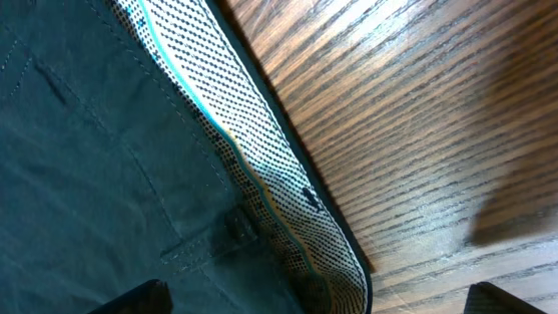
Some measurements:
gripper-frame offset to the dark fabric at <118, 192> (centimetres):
left by 9.0, then up by 0.5, then forward by 5.7
